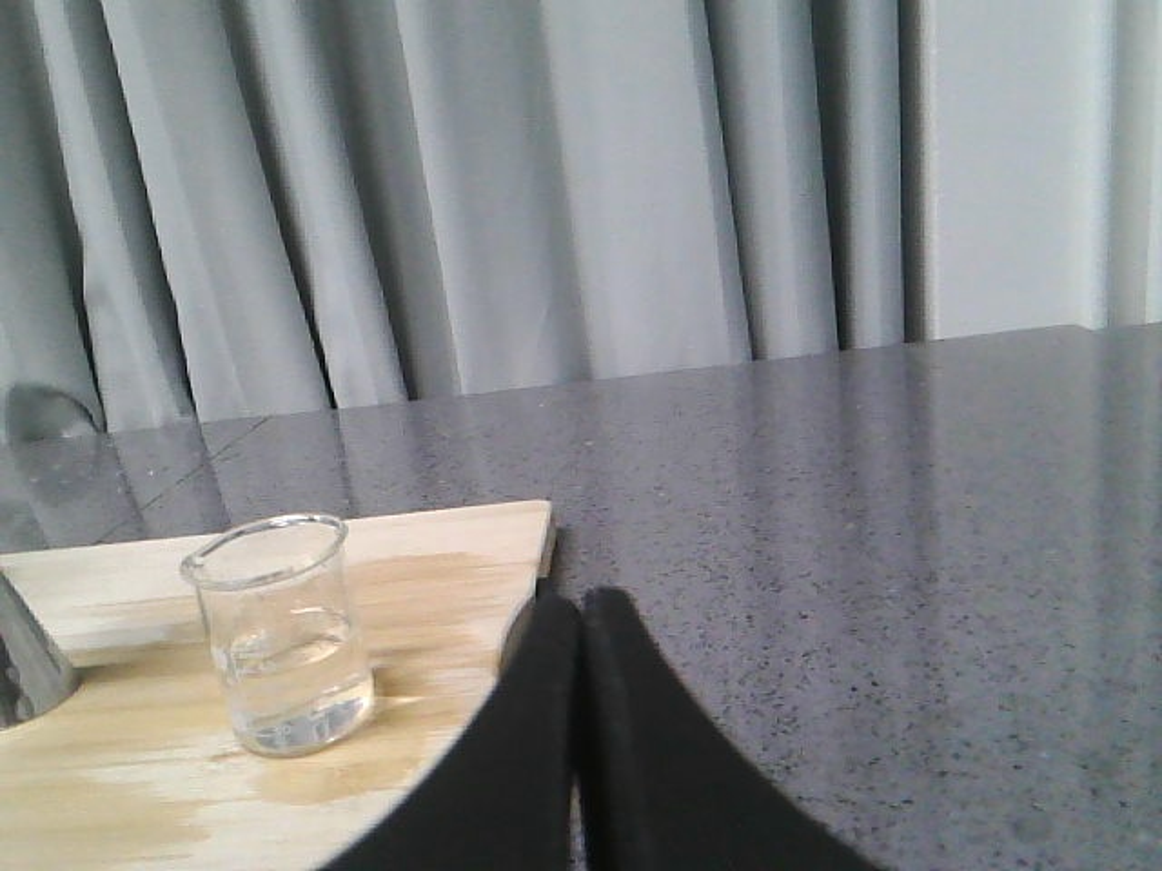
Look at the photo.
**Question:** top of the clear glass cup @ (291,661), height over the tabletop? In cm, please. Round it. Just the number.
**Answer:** 7

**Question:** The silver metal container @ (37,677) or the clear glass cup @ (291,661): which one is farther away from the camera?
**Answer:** silver metal container

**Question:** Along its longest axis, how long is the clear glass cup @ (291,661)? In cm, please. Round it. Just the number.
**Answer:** 8

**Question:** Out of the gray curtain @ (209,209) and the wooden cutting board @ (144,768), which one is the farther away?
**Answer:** gray curtain

